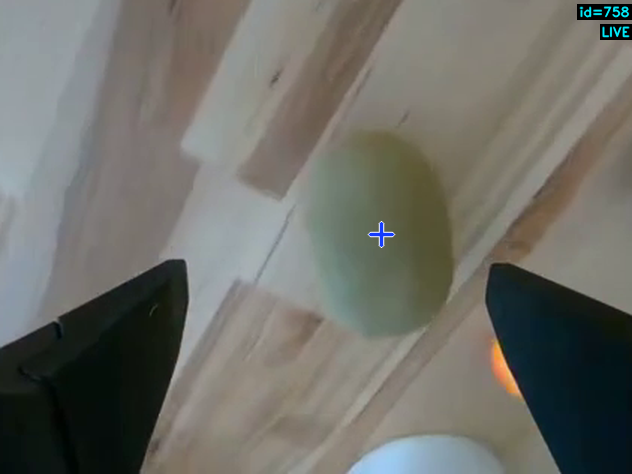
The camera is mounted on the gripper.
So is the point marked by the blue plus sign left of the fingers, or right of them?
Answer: The answer is right.
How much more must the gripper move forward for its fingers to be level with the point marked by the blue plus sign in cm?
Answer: The point marked by the blue plus sign: 4.3cm.
